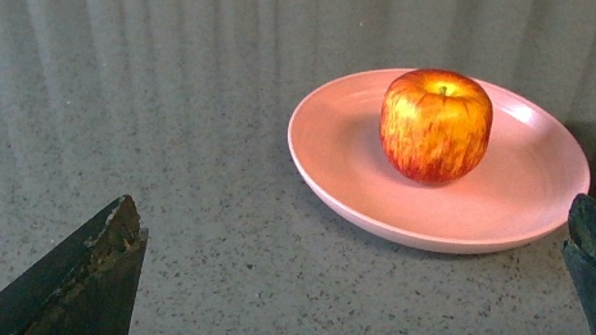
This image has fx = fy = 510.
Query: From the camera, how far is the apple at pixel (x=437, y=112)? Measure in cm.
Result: 30.1 cm
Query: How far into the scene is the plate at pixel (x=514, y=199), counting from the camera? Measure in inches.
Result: 12.7 in
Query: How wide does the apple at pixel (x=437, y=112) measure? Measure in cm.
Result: 6.7 cm
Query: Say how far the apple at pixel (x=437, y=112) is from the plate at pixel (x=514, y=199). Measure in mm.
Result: 82 mm
